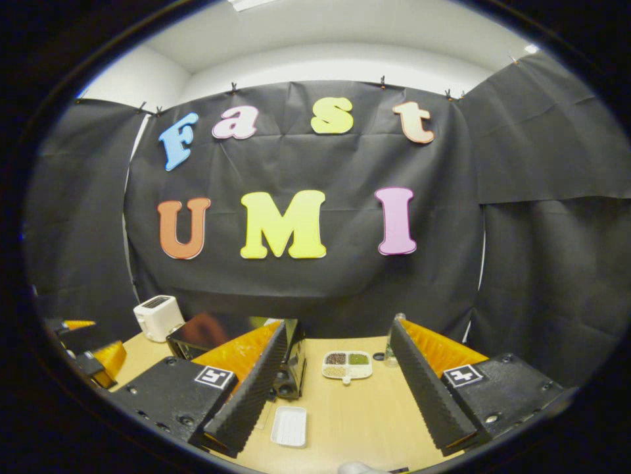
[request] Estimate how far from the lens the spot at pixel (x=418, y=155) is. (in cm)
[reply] Around 78.5 cm.
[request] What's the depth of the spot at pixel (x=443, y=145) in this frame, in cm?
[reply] Depth: 75.8 cm.
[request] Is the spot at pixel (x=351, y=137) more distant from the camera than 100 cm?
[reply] No
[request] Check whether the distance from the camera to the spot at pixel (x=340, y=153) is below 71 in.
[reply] Yes
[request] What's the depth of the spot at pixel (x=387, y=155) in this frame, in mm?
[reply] Maybe 793 mm.
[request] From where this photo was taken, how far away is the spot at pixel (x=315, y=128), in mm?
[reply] I'd say 818 mm.
